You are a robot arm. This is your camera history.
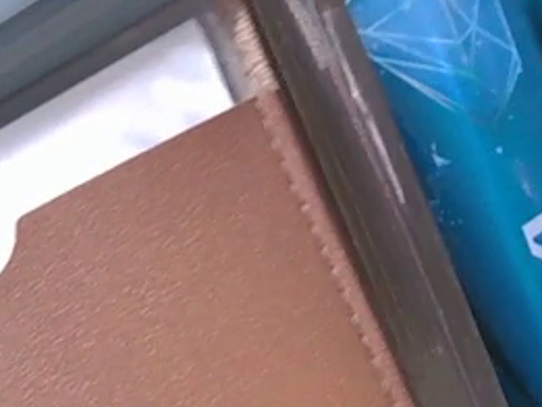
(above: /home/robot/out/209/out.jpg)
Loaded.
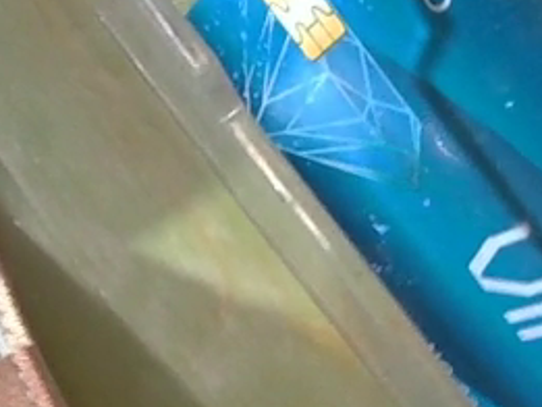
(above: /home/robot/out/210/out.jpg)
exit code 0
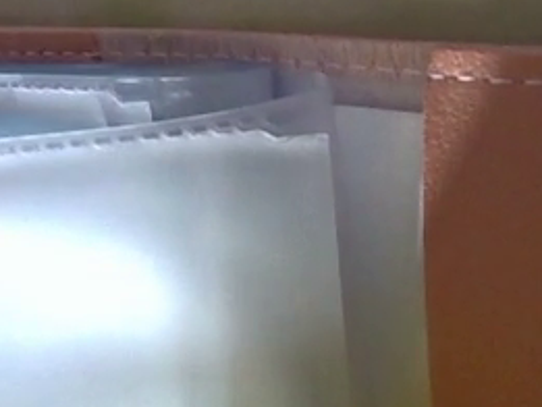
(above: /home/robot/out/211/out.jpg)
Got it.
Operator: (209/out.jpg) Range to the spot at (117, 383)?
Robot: The camera is 4.5 inches from the spot at (117, 383).
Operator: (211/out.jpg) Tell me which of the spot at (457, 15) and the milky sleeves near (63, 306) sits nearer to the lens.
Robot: The spot at (457, 15) is closer to the camera.
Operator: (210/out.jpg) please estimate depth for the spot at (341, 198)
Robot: It's roughly 3.7 inches from the lens.
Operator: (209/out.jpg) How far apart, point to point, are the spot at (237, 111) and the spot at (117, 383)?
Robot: Close to 1.6 inches.
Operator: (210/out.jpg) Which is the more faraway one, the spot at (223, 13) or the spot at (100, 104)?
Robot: Looks like the spot at (100, 104).
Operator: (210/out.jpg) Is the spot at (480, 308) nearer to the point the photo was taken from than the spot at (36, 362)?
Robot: Yep.
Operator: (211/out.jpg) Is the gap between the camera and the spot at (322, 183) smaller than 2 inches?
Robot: Nope.
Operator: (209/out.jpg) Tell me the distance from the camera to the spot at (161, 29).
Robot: 4.4 inches.
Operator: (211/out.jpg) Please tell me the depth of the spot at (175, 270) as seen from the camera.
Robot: 3.6 inches.
